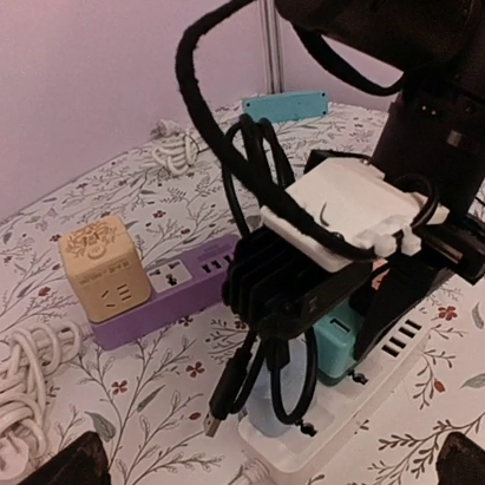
Prompt: If the purple power strip located at [187, 283] is tapped gently on its left side as the camera sees it, so it shifts a bit, are the white power strip located at [294, 457] and the purple power strip located at [187, 283] further apart or closer together afterwards?
Response: closer together

Prompt: Swiping the purple power strip located at [187, 283] away from the gripper: left or right, from the camera's view?
Response: left

